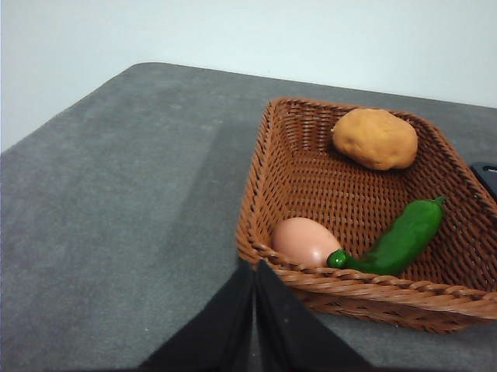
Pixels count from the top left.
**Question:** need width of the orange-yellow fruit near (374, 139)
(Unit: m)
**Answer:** About 0.062 m

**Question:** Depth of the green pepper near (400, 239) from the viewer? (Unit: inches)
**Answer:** About 10.5 in

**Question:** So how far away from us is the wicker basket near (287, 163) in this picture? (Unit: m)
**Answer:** About 0.387 m

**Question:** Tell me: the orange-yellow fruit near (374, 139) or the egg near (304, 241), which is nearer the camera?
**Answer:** The egg

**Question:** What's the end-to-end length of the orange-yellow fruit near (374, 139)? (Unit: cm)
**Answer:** About 9.2 cm

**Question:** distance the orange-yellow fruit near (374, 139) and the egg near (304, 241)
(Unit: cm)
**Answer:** About 17.8 cm

